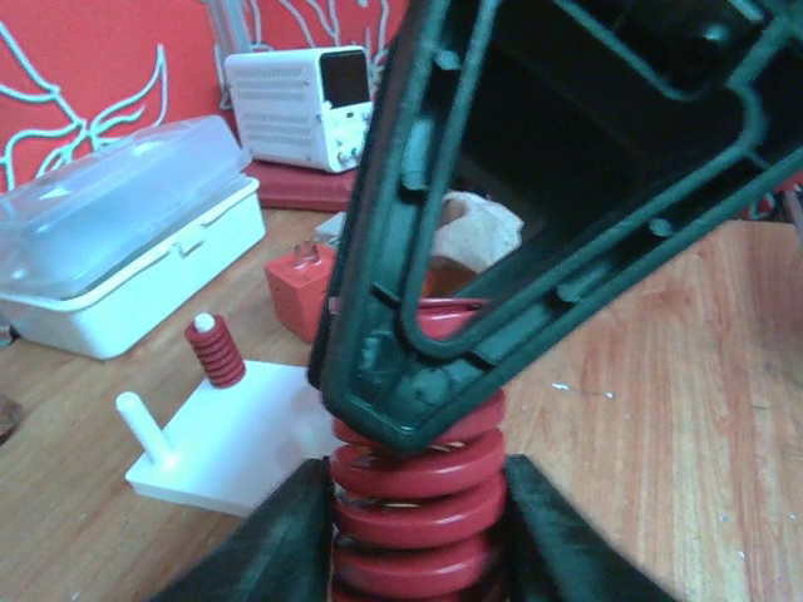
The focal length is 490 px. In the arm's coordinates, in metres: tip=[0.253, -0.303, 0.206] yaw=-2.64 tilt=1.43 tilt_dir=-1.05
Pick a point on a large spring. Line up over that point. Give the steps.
Large spring: at (417, 519)
Going straight down, the gripper lands at: (413, 478)
Gap right in the image ≈ 0.003 m
Gap up in the image ≈ -0.018 m
Image right, in the arm's axes = (cos(yaw), sin(yaw)) = (cos(-2.64), sin(-2.64)) = (-0.877, -0.481)
Image up, in the arm's axes = (-sin(yaw), cos(yaw)) = (0.481, -0.877)
Move = gap right × image right + gap up × image up = 0.003 × (-0.877, -0.481) + (-0.018) × (0.481, -0.877) = (-0.011, 0.014) m
Goal = tip + move = (0.253, -0.303) + (-0.011, 0.014) = (0.242, -0.289) m
Length of the move = √((-0.011)² + 0.014²) = 0.018 m
Already lined up (within 0.02 m)? 0.018 < 0.02, so yes
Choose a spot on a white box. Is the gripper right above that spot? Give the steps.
White box: at (98, 325)
Going straight down, the gripper lands at: (413, 478)
Gap right in the image ≈ -0.297 m
Gap up in the image ≈ 0.280 m
Image right, in the arm's axes = (cos(yaw), sin(yaw)) = (cos(-2.64), sin(-2.64)) = (-0.877, -0.481)
Image up, in the arm's axes = (-sin(yaw), cos(yaw)) = (0.481, -0.877)
Move = gap right × image right + gap up × image up = -0.297 × (-0.877, -0.481) + 0.280 × (0.481, -0.877) = (0.395, -0.103) m
Goal = tip + move = (0.253, -0.303) + (0.395, -0.103) = (0.648, -0.406) m
Length of the move = √(0.395² + (-0.103)²) = 0.408 m
Lined up (within 0.02 m)? 0.408 ≥ 0.02, so no
